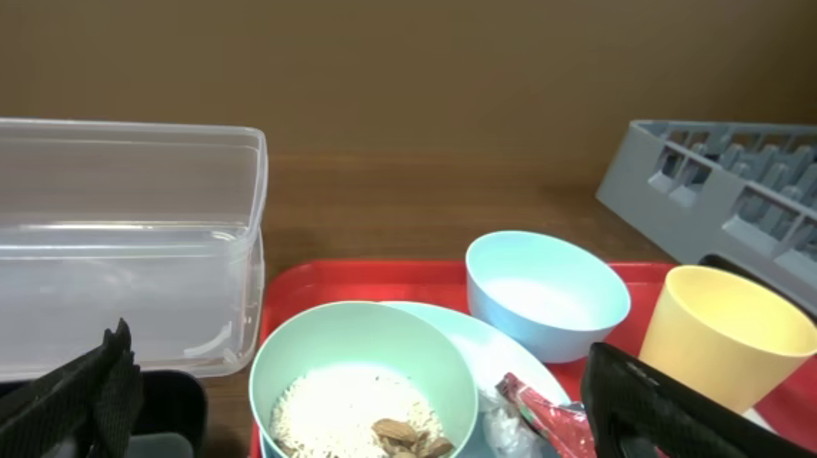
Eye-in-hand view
The red tray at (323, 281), relative to the gripper: left side or right side? Answer in JSON.
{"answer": "left"}
The bowl at (549, 294), relative to the gripper: left side or right side? Answer in JSON.
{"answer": "right"}
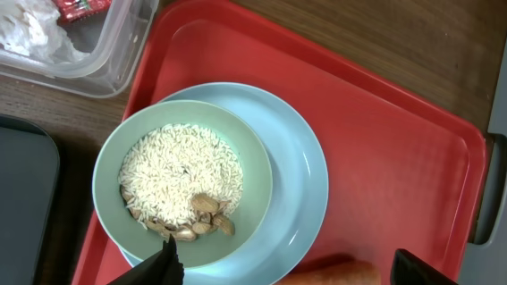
The plate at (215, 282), relative to the gripper: left side or right side? Answer in JSON.
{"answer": "left"}
The white tissue, relative to the gripper: left side or right side? Answer in JSON.
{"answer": "left"}
